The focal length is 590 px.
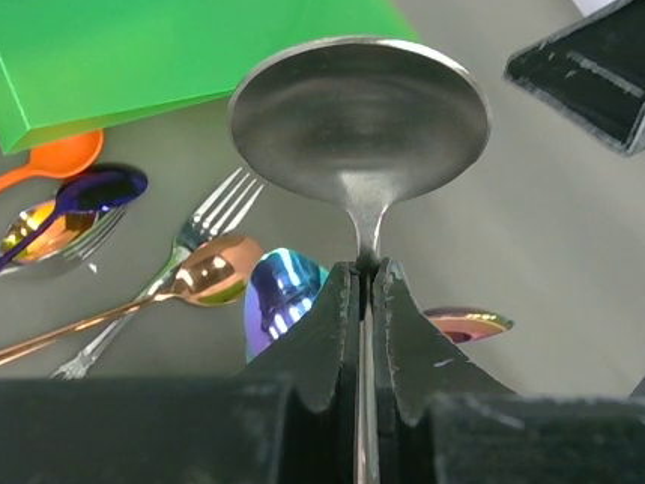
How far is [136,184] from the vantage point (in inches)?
14.71

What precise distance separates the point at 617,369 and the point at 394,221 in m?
0.222

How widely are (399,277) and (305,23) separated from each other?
25.9cm

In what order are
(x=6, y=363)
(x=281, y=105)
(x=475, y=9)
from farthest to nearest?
(x=475, y=9), (x=6, y=363), (x=281, y=105)

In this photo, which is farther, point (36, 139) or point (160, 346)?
point (160, 346)

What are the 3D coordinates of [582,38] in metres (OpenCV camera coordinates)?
(0.112, -0.087, 0.239)

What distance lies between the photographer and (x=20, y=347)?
33.3cm

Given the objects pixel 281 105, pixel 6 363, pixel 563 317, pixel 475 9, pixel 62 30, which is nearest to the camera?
pixel 281 105

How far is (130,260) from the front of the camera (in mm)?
365

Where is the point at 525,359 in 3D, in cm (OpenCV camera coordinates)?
(15.3, 8.9, 43.9)

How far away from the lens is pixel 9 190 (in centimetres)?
35.4

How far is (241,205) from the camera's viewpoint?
1.302 feet

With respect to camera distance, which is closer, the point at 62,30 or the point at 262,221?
the point at 62,30

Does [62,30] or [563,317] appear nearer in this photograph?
[62,30]

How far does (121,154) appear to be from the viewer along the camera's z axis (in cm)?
38.0

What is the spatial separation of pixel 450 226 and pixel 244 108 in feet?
1.100

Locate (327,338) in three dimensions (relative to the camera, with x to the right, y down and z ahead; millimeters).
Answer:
(1, 15, 96)

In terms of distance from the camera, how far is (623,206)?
0.516 metres

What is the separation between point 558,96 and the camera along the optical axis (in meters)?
0.254

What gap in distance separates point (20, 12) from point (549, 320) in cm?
40.7

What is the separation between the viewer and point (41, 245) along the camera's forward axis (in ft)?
1.109

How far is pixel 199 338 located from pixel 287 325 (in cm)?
16.1

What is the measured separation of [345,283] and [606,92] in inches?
6.80
